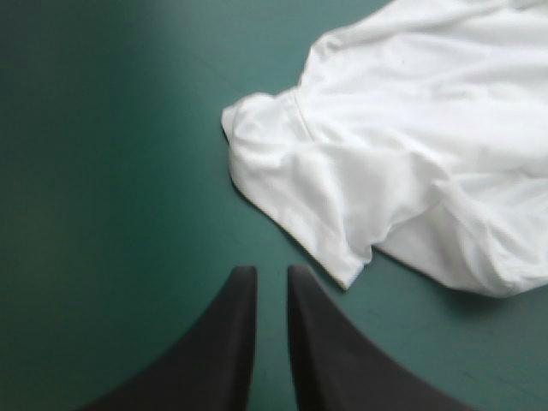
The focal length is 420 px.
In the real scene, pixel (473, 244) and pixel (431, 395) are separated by 20 centimetres, point to point.
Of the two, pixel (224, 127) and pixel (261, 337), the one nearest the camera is pixel (261, 337).
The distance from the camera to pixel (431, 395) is 6 centimetres.
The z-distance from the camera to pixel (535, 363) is 24 centimetres.
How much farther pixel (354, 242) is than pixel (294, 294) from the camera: 17 centimetres.
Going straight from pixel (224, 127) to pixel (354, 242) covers 14 centimetres.
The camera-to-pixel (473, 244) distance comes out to 24 centimetres.
